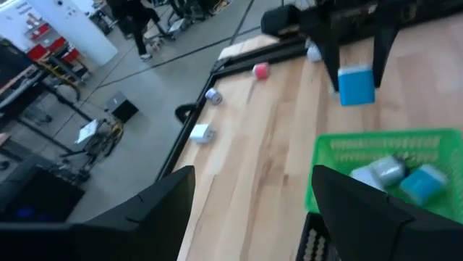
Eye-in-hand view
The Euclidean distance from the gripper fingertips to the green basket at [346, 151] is 10.5in.
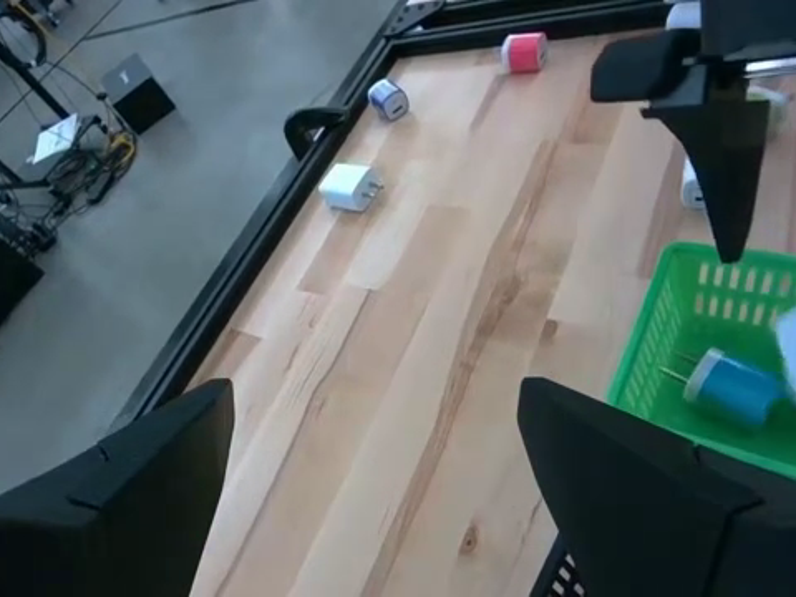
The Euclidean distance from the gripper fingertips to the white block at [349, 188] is 16.2in.
